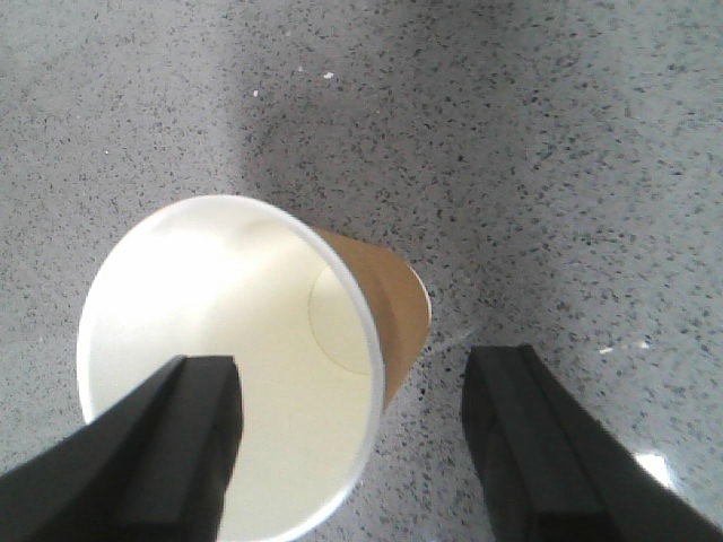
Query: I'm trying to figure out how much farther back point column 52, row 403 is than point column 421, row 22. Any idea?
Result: 7.8 cm
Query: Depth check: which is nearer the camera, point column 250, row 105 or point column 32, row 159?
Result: Point column 250, row 105
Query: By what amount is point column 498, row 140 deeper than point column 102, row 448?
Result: 17.5 cm
